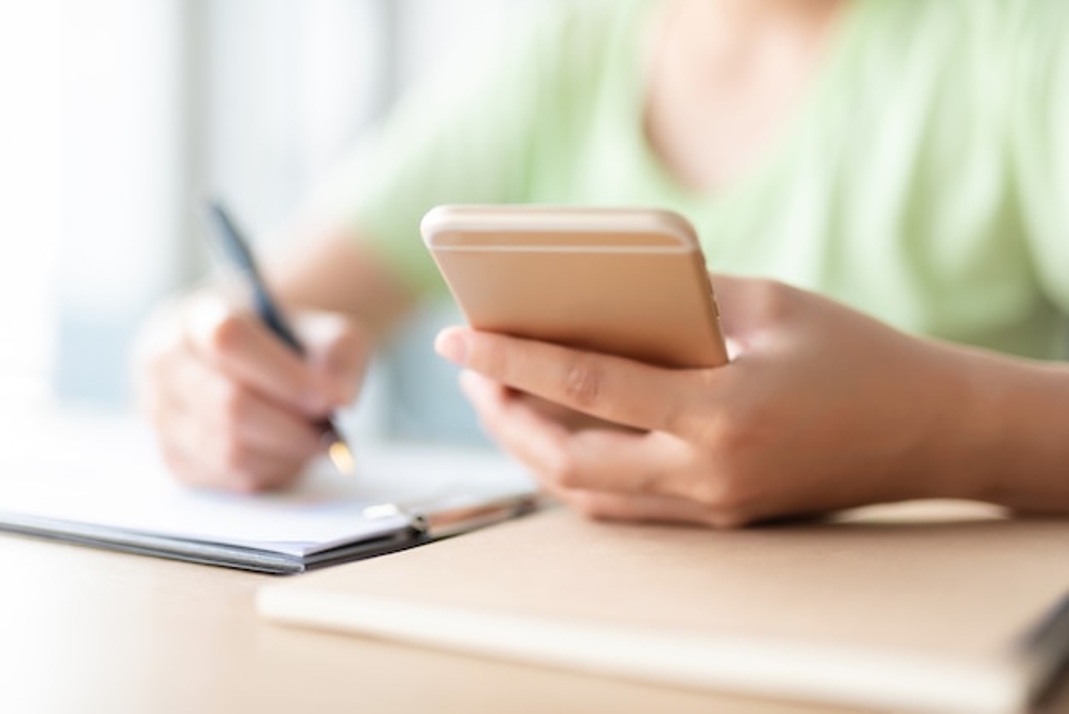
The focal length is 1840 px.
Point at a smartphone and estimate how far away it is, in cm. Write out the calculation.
Location: (581, 277)
Opposite edges: (424, 239), (718, 315)
Span in pixels = sqrt((718 - 424)**2 + (315 - 239)**2) = 304 px
Physical span ~ 7.3 cm
Depth = focal length * physical span / span in pixels = 1840 * 7.3 / 304 = 44.2 cm
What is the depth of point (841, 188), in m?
0.73
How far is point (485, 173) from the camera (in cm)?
83.9
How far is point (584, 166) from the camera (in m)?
0.81
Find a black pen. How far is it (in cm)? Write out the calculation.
Location: (270, 315)
Opposite edges: (212, 202), (352, 472)
Span in pixels = sqrt((352 - 212)**2 + (472 - 202)**2) = 304 px
Physical span ~ 10.1 cm
Depth = focal length * physical span / span in pixels = 1840 * 10.1 / 304 = 61.1 cm
